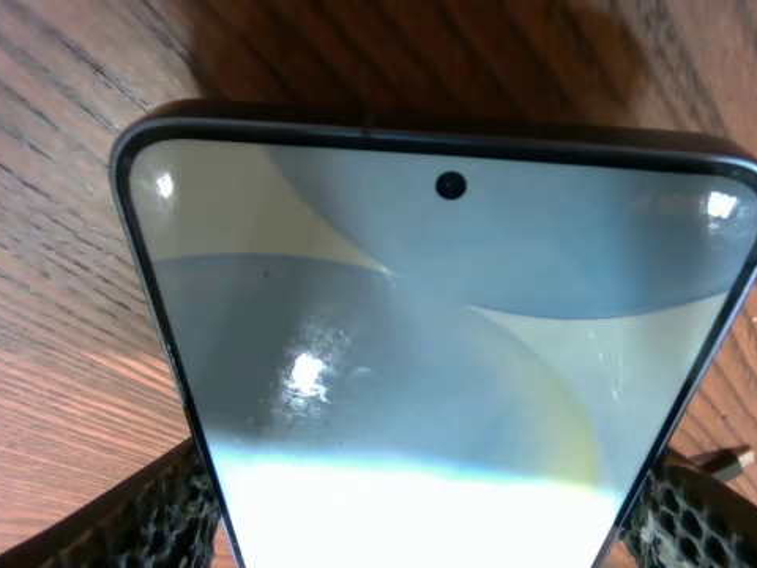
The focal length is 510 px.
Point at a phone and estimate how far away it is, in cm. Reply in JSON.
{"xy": [445, 292], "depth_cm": 6.4}
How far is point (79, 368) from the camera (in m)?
0.11
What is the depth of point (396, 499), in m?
0.09
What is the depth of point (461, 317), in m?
0.07
